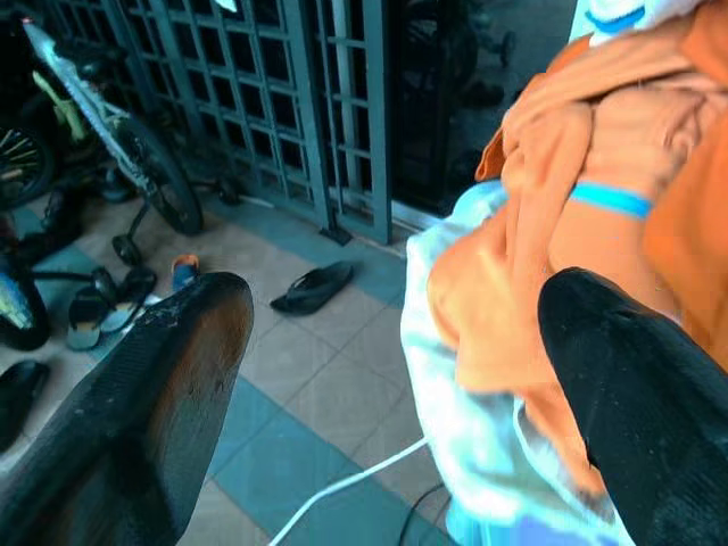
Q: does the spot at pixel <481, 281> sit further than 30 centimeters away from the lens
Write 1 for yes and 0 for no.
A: 0
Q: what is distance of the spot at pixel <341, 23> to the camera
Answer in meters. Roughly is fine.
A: approximately 0.96 meters
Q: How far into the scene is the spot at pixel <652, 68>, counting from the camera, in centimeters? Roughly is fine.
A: approximately 21 centimeters
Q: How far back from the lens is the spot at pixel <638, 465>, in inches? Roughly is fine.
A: approximately 3 inches
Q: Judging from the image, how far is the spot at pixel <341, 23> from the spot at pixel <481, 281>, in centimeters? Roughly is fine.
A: approximately 90 centimeters
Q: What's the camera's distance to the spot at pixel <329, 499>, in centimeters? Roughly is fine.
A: approximately 80 centimeters
